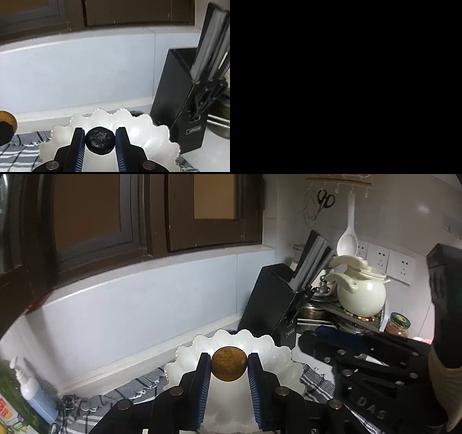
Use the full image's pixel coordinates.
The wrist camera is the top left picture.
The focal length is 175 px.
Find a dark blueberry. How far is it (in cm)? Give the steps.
Location: (99, 141)
Edge pixels: (95, 153), (105, 127)
Size in the image = sqrt((105 - 95)^2 + (153 - 127)^2) = 28 px
True size: about 2.1 cm
Distance = focal length * true size / size in the image = 175 * 2.1 / 28 = 13.1 cm
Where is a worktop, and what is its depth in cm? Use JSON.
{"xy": [221, 162], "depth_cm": 31.1}
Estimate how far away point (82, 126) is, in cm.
42.3
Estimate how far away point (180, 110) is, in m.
0.315
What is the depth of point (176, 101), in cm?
32.7
